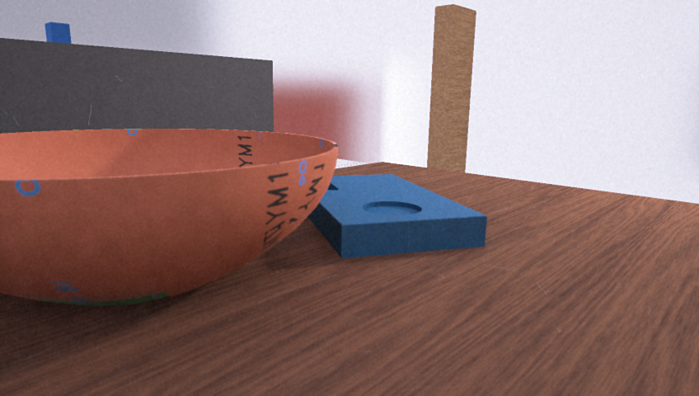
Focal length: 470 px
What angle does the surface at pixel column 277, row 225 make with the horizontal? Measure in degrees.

57

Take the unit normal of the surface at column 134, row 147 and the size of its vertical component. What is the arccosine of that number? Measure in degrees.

74

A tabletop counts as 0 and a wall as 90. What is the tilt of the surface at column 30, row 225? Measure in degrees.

72

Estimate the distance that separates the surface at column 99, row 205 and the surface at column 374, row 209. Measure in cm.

22

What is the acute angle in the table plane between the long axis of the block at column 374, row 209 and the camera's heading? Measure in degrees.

17

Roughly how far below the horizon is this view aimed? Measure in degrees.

12

